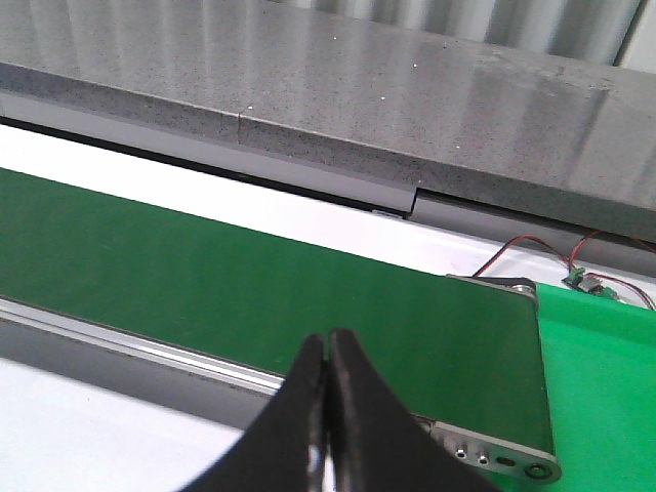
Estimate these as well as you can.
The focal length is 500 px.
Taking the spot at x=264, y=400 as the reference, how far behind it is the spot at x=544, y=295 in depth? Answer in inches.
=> 5.7
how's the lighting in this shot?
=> bright and fairly even
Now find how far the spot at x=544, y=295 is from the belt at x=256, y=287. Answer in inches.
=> 11.2
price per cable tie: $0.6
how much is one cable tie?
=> $0.6
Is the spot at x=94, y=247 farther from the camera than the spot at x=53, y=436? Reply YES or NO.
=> YES
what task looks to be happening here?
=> can't really tell, maybe something with an empty conveyor
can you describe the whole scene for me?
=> a long dark green belt in a metal frame, looking like a small conveyor, runs across the view with nothing on it. behind it is a speckled grey stone ledge, and there are some thin wires and a bright green surface on the right. a dark pointed tip pokes in from the bottom.
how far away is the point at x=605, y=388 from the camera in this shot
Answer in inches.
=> 17.4
